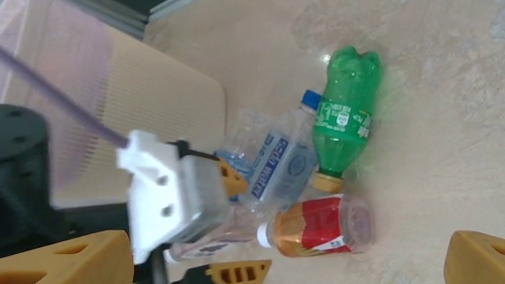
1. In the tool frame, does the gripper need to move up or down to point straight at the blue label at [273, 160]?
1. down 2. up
1
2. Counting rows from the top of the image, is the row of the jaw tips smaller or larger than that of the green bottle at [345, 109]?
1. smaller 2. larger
2
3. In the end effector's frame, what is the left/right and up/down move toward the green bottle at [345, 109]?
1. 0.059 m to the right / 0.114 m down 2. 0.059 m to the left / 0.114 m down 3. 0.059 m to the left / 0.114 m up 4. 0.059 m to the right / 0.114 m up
1
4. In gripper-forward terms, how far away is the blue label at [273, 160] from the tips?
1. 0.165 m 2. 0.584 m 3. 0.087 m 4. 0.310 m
4
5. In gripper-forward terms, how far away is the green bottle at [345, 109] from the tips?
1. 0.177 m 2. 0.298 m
2
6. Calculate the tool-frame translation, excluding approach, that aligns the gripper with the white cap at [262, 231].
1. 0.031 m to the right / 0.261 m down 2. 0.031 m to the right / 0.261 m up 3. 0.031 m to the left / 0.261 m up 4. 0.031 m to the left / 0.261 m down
4
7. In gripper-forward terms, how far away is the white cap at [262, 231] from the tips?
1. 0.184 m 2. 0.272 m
2
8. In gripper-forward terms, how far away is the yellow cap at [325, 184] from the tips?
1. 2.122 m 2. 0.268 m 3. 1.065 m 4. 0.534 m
2
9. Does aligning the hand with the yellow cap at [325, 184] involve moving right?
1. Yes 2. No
1
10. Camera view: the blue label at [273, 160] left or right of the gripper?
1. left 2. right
1
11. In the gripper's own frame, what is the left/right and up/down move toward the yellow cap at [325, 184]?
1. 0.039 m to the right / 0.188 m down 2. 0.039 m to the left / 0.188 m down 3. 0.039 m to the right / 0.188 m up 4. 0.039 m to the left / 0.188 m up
1
